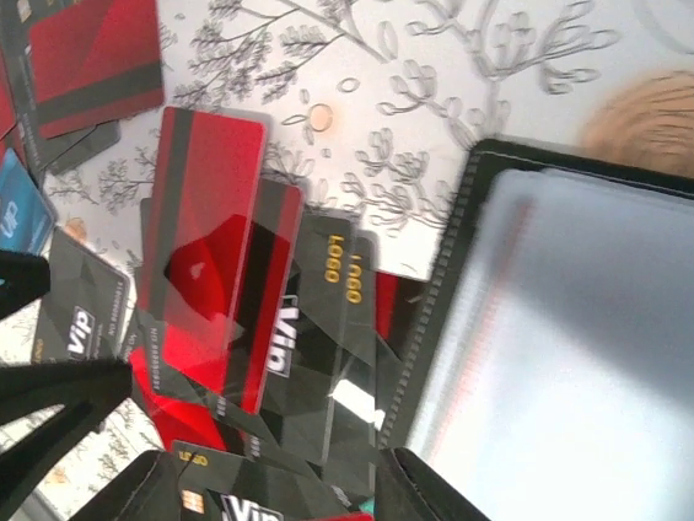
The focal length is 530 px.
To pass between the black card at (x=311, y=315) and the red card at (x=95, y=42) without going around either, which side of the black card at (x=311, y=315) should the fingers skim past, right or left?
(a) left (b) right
a
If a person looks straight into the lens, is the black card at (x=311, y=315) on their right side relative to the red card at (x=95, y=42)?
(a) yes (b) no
b
